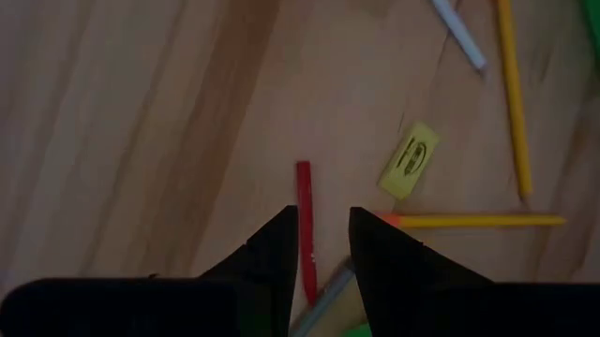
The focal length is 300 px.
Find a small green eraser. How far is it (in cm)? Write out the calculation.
Location: (411, 157)
Edges: (391, 193), (427, 127)
Apparent size = √((427 − 391)² + (193 − 127)²) = 75 px
Actual size ≈ 5.0 cm
Depth = focal length × actual size ÷ apparent size = 300 × 5.0 ÷ 75 = 20.0 cm
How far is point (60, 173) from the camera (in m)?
0.15
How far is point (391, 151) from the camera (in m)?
0.20
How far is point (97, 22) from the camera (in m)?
0.15
